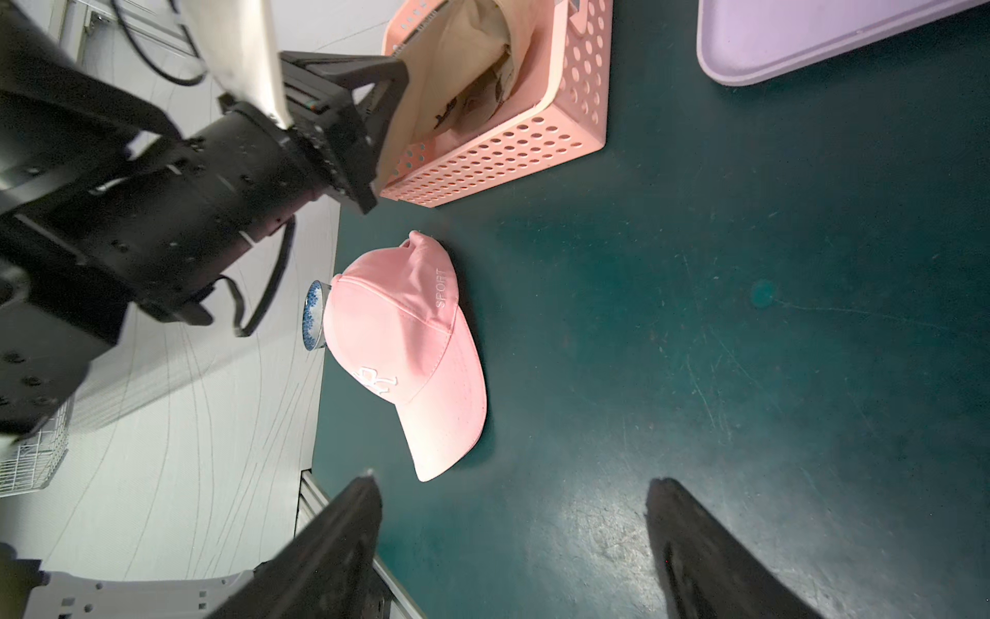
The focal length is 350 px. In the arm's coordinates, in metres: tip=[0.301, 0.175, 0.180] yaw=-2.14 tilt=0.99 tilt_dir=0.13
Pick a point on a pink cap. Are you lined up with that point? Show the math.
Pink cap: pixel (397, 331)
Spot straight below the gripper: (704, 441)
Gap right in the image: about -0.246 m
Gap up in the image: about 0.081 m
Image right, in the arm's axes = (cos(yaw), sin(yaw)) = (cos(-2.14), sin(-2.14)) = (-0.539, -0.842)
Image up, in the arm's axes = (-sin(yaw), cos(yaw)) = (0.842, -0.539)
Move = gap right * image right + gap up * image up = -0.246 * (-0.539, -0.842) + 0.081 * (0.842, -0.539) = (0.201, 0.163) m
Goal = tip + move = (0.301, 0.175) + (0.201, 0.163) = (0.502, 0.338) m
Distance to move = sqrt(0.201^2 + 0.163^2) = 0.259 m
Lined up (within 0.02 m)? 0.259 >= 0.02, so no
